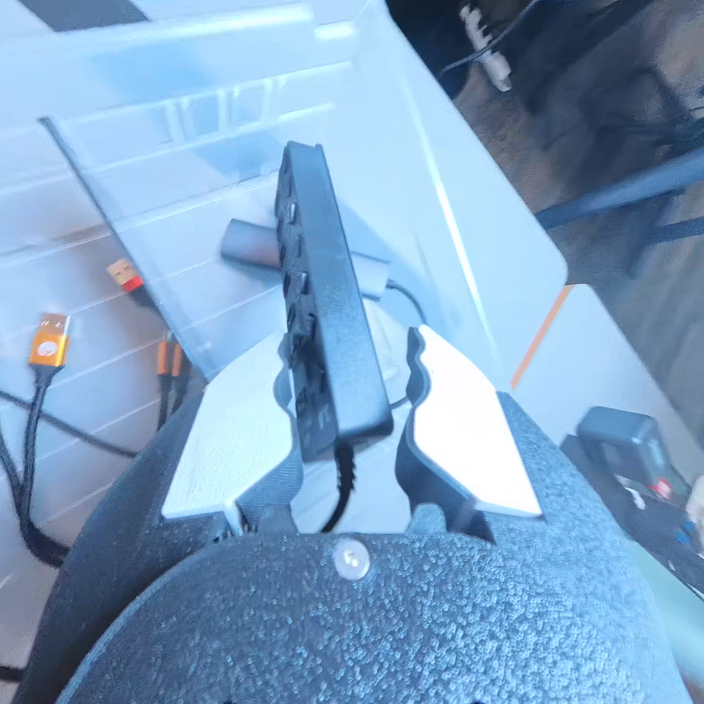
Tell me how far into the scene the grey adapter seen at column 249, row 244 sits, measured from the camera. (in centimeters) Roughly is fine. 19 centimeters
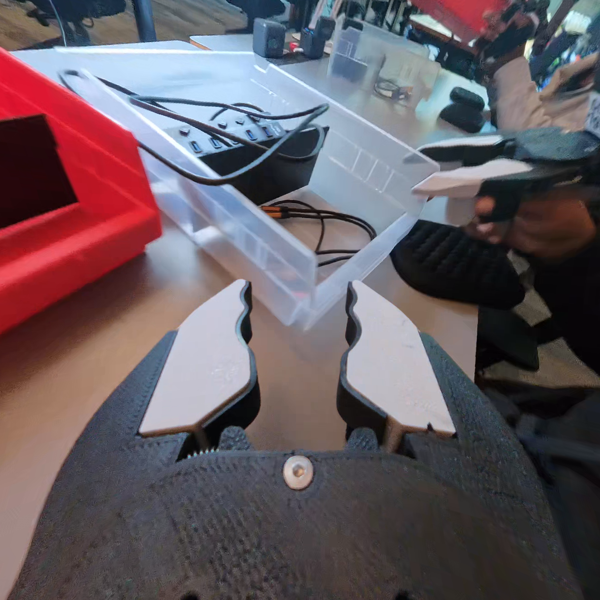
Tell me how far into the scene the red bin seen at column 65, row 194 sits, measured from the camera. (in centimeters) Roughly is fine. 23 centimeters
